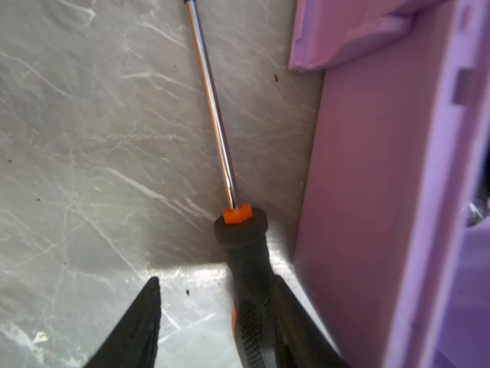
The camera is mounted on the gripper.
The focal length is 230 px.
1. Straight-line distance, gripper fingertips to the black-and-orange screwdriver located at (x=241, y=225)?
about 0.027 metres
